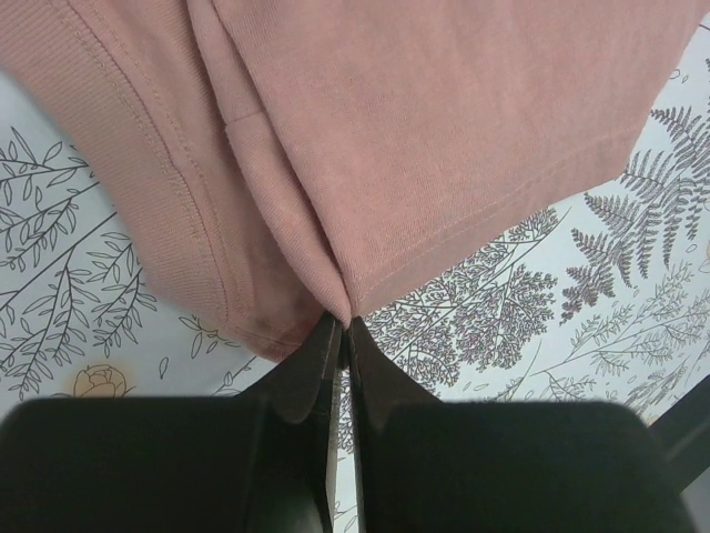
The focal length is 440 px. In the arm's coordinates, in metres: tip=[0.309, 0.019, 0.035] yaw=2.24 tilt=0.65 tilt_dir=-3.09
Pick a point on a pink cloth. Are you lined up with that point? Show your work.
Pink cloth: at (300, 156)
Going straight down, the gripper lands at: (342, 323)
Gap right in the picture ≈ -0.012 m
Gap up in the picture ≈ 0.056 m
Picture right, in the arm's axes = (cos(yaw), sin(yaw)) = (cos(2.24), sin(2.24)) = (-0.620, 0.784)
Picture up, in the arm's axes = (-sin(yaw), cos(yaw)) = (-0.784, -0.620)
Move = gap right * picture right + gap up * picture up = -0.012 * (-0.620, 0.784) + 0.056 * (-0.784, -0.620) = (-0.036, -0.044) m
Goal = tip + move = (0.309, 0.019) + (-0.036, -0.044) = (0.273, -0.025) m
Distance to move = sqrt((-0.036)^2 + (-0.044)^2) = 0.057 m
Lined up (within 0.02 m)? 0.057 >= 0.02, so no
